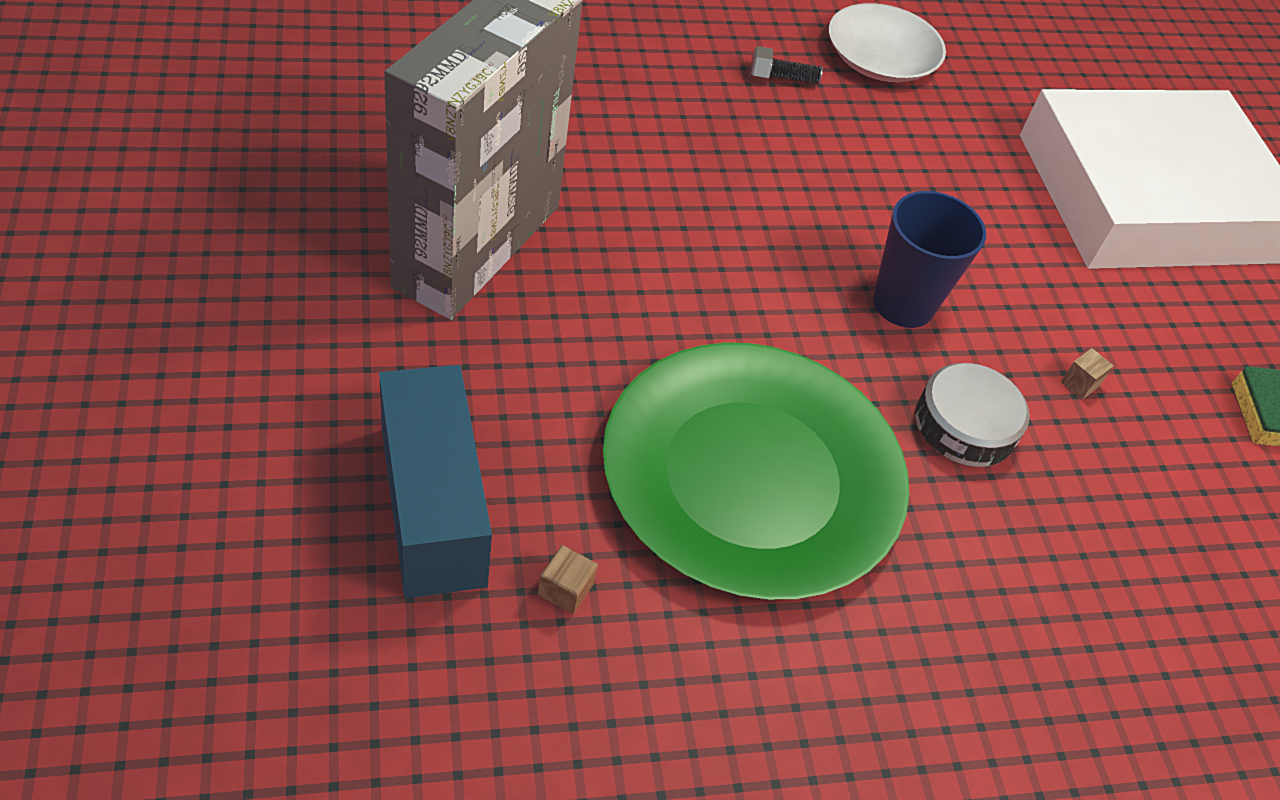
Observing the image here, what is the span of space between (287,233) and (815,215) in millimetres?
471

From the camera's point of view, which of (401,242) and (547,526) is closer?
(547,526)

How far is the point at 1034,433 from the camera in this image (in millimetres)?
1025

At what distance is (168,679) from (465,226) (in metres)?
0.385

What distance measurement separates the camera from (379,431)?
3.078 feet

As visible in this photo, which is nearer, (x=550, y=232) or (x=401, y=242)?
(x=401, y=242)

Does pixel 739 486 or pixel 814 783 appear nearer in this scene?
pixel 814 783

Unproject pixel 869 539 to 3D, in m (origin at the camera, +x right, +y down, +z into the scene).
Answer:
(0.169, 0.103, 0.920)

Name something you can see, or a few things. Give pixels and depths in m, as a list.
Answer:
- cube (567, 579): 0.849 m
- plate (756, 470): 0.959 m

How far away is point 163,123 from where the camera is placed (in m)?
1.109

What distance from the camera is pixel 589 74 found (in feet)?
4.045

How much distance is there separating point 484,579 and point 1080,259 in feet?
2.141

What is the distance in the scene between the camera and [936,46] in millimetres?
1306

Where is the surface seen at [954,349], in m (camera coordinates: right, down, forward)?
(0.270, -0.043, 1.071)

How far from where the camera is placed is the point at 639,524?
0.898 m

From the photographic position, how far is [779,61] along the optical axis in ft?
4.108

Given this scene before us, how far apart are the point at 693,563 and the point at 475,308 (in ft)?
0.963

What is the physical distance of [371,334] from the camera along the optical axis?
994 mm
